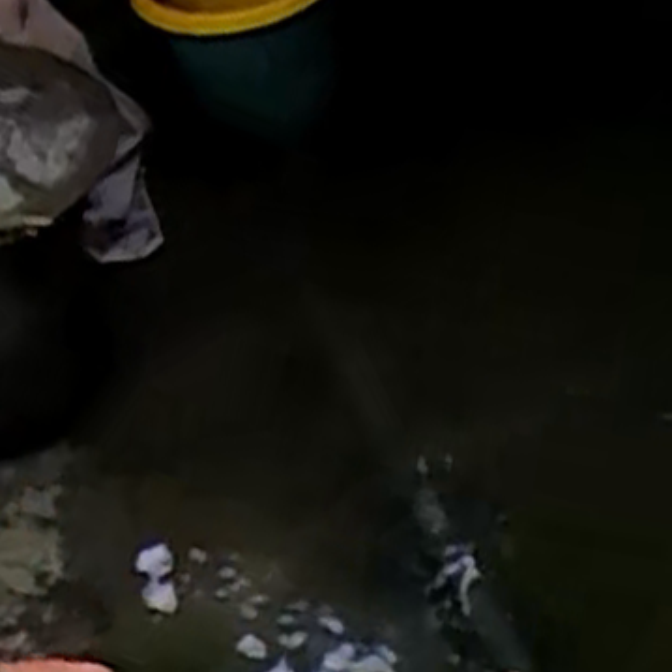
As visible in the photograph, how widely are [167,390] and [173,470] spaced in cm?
10.0

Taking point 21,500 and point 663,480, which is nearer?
point 663,480

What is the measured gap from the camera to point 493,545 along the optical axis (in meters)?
1.640

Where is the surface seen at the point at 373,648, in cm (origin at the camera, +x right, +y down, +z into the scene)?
(3.9, 32.7, 149.5)

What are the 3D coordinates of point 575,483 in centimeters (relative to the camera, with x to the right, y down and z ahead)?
(26.1, 16.1, 156.1)

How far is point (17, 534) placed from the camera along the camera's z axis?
1.681 meters

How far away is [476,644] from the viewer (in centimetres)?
147.5

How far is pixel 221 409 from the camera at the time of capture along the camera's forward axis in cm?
173.2

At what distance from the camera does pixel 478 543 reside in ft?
5.420

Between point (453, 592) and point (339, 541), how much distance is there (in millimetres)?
152

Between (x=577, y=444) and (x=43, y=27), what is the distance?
3.285 ft

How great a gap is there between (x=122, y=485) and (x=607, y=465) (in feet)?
1.853

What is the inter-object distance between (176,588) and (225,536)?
0.080m

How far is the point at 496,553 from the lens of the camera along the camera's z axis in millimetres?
1643

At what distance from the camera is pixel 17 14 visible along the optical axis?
76.44 inches

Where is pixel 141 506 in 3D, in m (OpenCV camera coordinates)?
(-0.228, 0.200, 1.672)

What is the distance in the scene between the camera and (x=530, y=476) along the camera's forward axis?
1.593 metres

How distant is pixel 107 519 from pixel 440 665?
0.446m

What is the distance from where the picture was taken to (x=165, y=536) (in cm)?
165.1

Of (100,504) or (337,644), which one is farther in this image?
(100,504)
